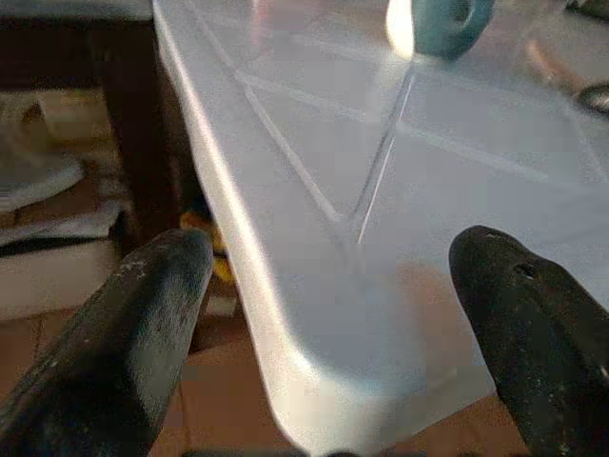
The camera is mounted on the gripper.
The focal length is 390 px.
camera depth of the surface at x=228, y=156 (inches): 6.0
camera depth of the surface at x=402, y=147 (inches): 7.4
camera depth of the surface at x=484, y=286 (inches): 3.4
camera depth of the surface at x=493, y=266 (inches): 3.3
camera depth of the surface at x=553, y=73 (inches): 13.0
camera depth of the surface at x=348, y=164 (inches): 6.6
